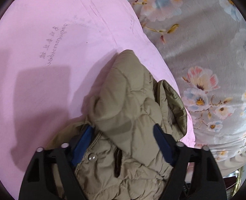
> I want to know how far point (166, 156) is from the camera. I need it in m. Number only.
0.068
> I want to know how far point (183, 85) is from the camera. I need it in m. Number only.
0.493
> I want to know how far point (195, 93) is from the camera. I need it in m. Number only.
0.469
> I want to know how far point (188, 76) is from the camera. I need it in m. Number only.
0.430
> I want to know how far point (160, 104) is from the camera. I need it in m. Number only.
0.251
